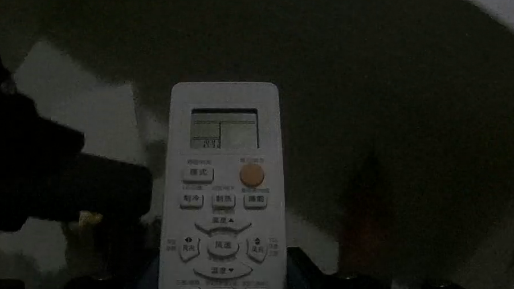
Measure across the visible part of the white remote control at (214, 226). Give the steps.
True span ≈ 3.7 cm
Opposite edges: (162, 225), (285, 229)
Span in the image = √((285 − 162)² + (229 − 225)²) = 123 px
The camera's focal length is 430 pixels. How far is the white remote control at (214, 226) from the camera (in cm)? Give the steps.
Depth = focal length × true span / span in the image = 430 × 3.7 / 123 = 12.9 cm
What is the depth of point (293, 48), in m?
0.265
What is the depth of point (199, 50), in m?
0.273
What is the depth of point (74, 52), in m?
0.287
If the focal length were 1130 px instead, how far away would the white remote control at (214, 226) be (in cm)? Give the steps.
Depth = focal length × true span / span in the image = 1130 × 3.7 / 123 = 34.0 cm
